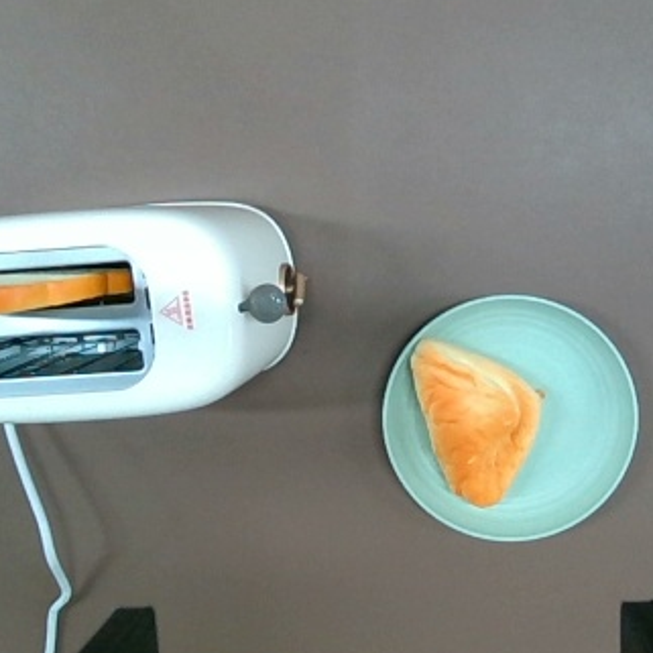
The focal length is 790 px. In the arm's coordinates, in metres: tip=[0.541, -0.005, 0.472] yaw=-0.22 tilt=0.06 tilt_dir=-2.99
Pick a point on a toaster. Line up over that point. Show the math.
Toaster: at (204, 371)
Going straight down, the gripper lands at: (471, 305)
Error right in the image ≈ -0.159 m
Error up in the image ≈ -0.020 m
Image right, in the arm's axes = (cos(yaw), sin(yaw)) = (cos(-0.22), sin(-0.22)) = (0.976, -0.218)
Image up, in the arm's axes = (-sin(yaw), cos(yaw)) = (0.218, 0.976)
Move = error right × image right + error up × image up = -0.159 × (0.976, -0.218) + (-0.020) × (0.218, 0.976) = (-0.160, 0.015) m
Target = tip + move = (0.541, -0.005) + (-0.160, 0.015) = (0.381, 0.010) m
Length of the move = √((-0.160)² + 0.015²) = 0.161 m
Lined up before the move (within 0.02 m)? 0.161 ≥ 0.02, so no
